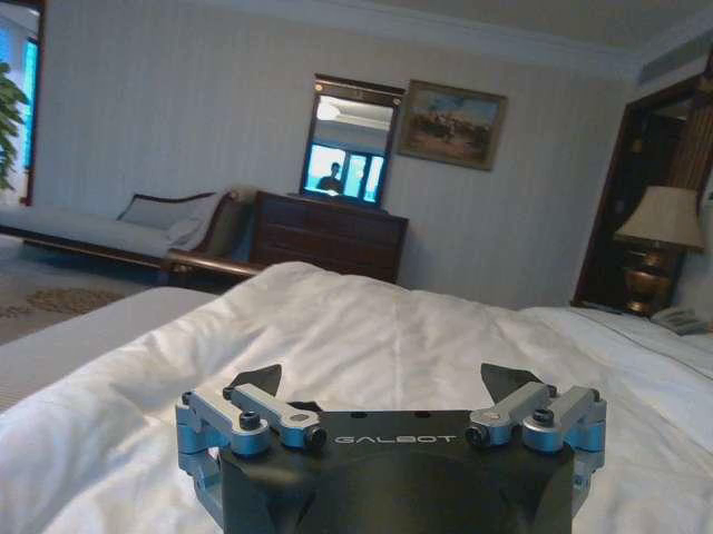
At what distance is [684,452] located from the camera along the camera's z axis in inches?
30.23

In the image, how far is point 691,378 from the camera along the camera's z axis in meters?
0.974

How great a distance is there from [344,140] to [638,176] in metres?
2.319

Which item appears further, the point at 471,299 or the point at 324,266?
the point at 471,299

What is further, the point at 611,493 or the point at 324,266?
the point at 324,266

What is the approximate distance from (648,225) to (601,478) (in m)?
2.198

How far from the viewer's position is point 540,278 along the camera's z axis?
376.4cm

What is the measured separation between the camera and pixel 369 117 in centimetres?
362.3

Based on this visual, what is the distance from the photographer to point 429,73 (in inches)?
140.80

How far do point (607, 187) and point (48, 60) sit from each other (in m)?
4.771

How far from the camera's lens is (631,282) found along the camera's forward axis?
2.491 meters

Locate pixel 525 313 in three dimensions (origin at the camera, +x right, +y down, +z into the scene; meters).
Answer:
(0.689, 0.169, 1.795)

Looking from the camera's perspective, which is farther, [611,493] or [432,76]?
[432,76]

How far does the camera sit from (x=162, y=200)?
375.6cm

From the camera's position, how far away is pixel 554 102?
140.27 inches

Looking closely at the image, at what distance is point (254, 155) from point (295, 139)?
378 mm

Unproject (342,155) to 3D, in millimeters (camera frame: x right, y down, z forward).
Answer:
(-120, -979, 3681)

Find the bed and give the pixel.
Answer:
[368, 323]
